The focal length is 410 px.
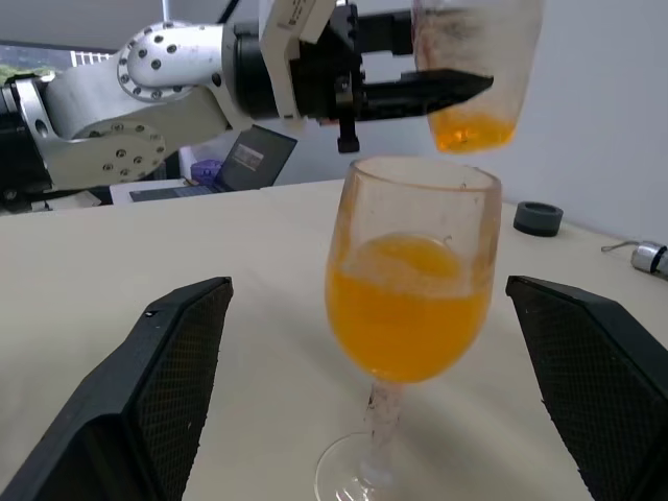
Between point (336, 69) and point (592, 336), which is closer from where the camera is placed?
point (592, 336)

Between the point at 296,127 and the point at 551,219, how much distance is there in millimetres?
482

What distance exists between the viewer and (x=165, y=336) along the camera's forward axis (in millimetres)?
69

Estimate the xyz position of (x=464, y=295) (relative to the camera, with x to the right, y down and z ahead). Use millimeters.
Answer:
(53, 17, 159)

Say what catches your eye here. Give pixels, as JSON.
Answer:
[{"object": "bottle", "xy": [488, 40]}]

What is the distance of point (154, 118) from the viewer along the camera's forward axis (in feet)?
0.769

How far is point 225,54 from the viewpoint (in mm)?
225

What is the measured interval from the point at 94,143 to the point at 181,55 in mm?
71

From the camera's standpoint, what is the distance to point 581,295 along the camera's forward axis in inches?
3.19

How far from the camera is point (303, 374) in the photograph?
0.304m

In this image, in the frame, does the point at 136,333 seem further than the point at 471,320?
No

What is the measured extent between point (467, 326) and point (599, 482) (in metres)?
0.095

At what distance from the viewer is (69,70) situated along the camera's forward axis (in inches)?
9.19

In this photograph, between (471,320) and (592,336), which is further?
(471,320)

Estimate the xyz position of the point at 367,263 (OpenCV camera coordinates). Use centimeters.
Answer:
(1.5, 0.4, 15.8)

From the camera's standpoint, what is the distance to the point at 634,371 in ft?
0.205

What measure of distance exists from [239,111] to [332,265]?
0.413ft

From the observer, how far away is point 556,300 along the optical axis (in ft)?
0.273
